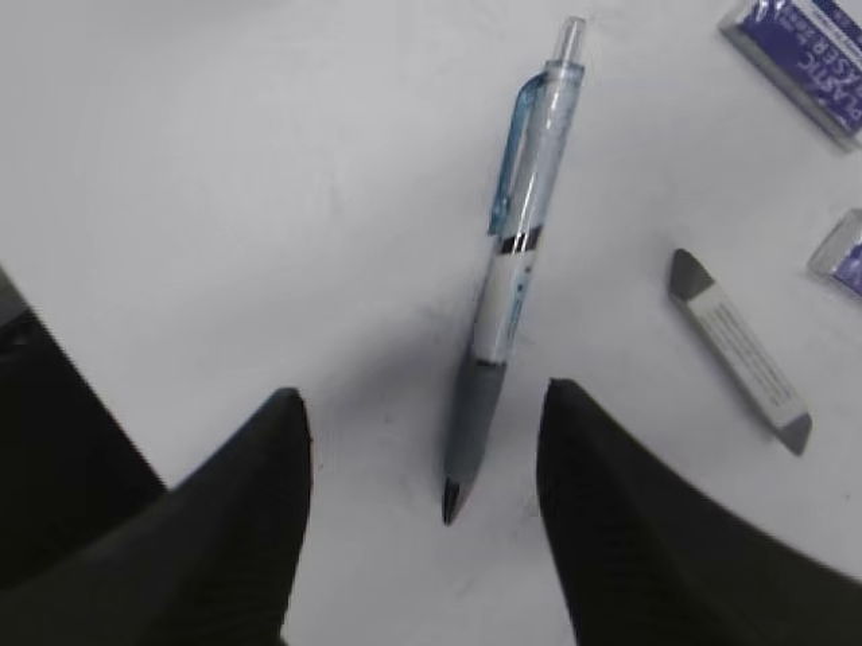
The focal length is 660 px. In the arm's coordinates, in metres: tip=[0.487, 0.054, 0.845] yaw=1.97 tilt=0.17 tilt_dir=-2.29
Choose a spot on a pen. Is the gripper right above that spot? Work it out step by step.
Pen: pixel (513, 263)
Going straight down, the gripper lands at: (440, 325)
Error right in the picture ≈ 0.019 m
Error up in the picture ≈ 0.020 m
Picture right, in the arm's axes = (cos(yaw), sin(yaw)) = (cos(1.97), sin(1.97)) = (-0.389, 0.921)
Picture up, in the arm's axes = (-sin(yaw), cos(yaw)) = (-0.921, -0.389)
Move = error right × picture right + error up × picture up = 0.019 × (-0.389, 0.921) + 0.020 × (-0.921, -0.389) = (-0.026, 0.010) m
Target = tip + move = (0.487, 0.054) + (-0.026, 0.010) = (0.461, 0.064) m
Length of the move = √((-0.026)² + 0.010²) = 0.028 m
Lined up (within 0.02 m)? 0.028 ≥ 0.02, so no
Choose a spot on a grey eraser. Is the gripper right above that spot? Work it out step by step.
Grey eraser: pixel (740, 353)
Going straight down, the gripper lands at: (440, 325)
Error right in the picture ≈ 0.081 m
Error up in the picture ≈ -0.005 m
Picture right, in the arm's axes = (cos(yaw), sin(yaw)) = (cos(1.97), sin(1.97)) = (-0.389, 0.921)
Picture up, in the arm's axes = (-sin(yaw), cos(yaw)) = (-0.921, -0.389)
Move = error right × picture right + error up × picture up = 0.081 × (-0.389, 0.921) + (-0.005) × (-0.921, -0.389) = (-0.027, 0.077) m
Target = tip + move = (0.487, 0.054) + (-0.027, 0.077) = (0.460, 0.131) m
Length of the move = √((-0.027)² + 0.077²) = 0.082 m
Lined up (within 0.02 m)? 0.082 ≥ 0.02, so no
